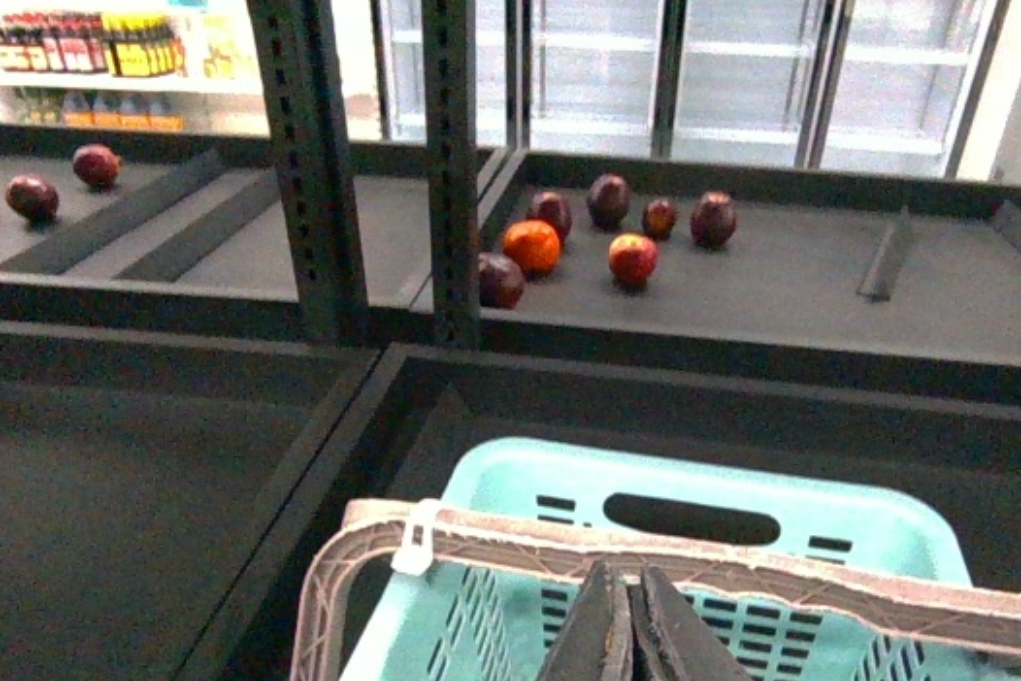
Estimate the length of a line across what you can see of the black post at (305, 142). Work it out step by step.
Actual span ≈ 7.1 cm
Endpoints: (273, 148), (345, 136)
Span in the image = √((345 - 273)² + (148 - 136)²) = 73 px
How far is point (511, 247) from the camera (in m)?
1.239
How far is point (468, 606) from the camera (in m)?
0.445
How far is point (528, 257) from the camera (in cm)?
123.5
